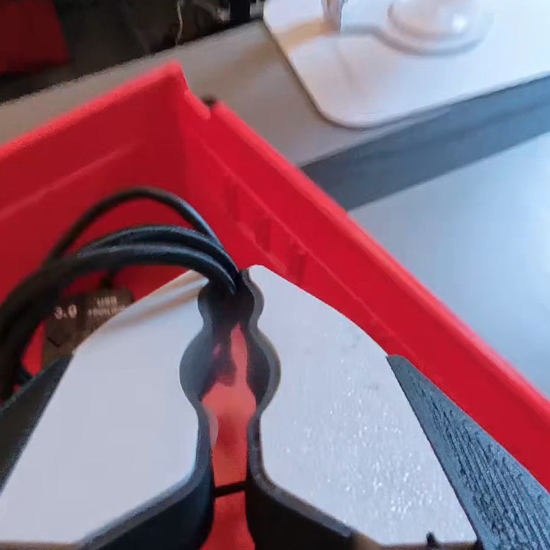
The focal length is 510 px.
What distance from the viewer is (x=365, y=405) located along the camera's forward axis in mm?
85

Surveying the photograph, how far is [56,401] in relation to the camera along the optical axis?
80mm

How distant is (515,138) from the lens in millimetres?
346

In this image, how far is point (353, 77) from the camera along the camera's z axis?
1.235ft

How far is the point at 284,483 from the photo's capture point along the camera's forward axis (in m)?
0.070

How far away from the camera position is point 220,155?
0.741 ft

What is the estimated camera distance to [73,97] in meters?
0.375

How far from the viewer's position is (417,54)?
388 millimetres
